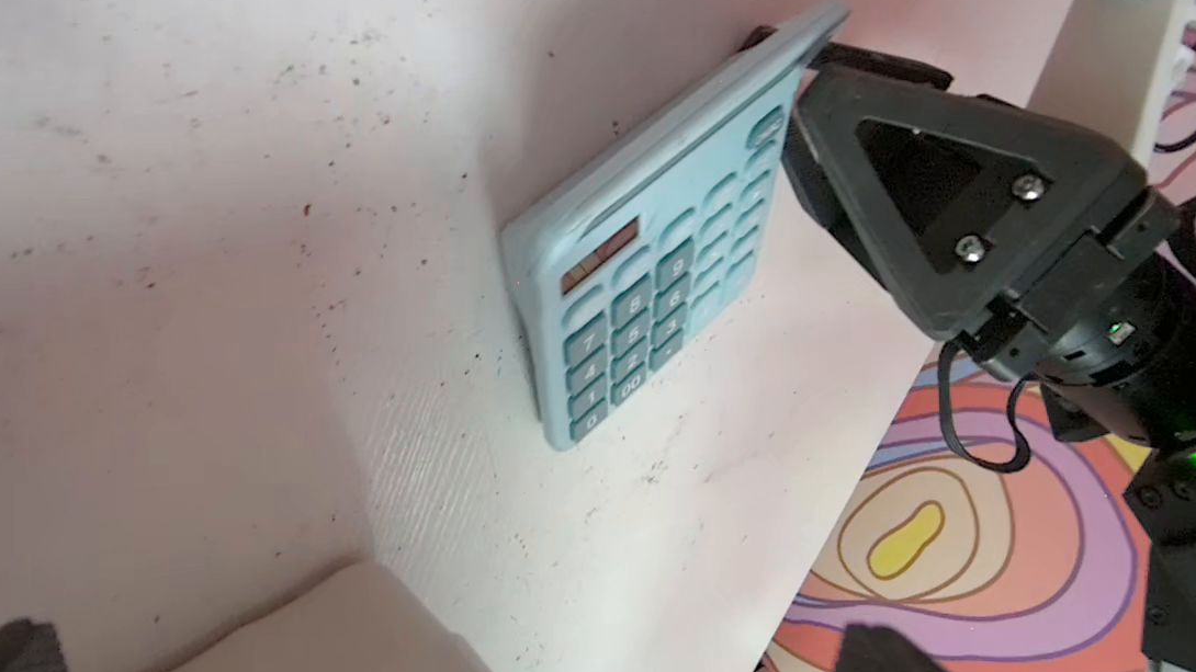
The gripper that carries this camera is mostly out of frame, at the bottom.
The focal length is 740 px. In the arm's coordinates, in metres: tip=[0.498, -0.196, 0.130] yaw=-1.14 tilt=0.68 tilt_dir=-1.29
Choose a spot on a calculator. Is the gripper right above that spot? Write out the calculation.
Calculator: at (628, 257)
Where the gripper would land: (191, 282)
Gap right in the picture ≈ 0.123 m
Gap up in the picture ≈ -0.031 m (as if seen from straight overhead; perspective puts the point's pixel above the landing spot)
Picture right, in the arm's axes = (cos(yaw), sin(yaw)) = (cos(-1.14), sin(-1.14)) = (0.418, -0.909)
Picture up, in the arm's axes = (-sin(yaw), cos(yaw)) = (0.909, 0.418)
Move = gap right × picture right + gap up × picture up = 0.123 × (0.418, -0.909) + (-0.031) × (0.909, 0.418) = (0.023, -0.125) m
Goal = tip + move = (0.498, -0.196) + (0.023, -0.125) = (0.521, -0.321) m
Length of the move = √(0.023² + (-0.125)²) = 0.127 m
Lined up (within 0.02 m)? 0.127 ≥ 0.02, so no
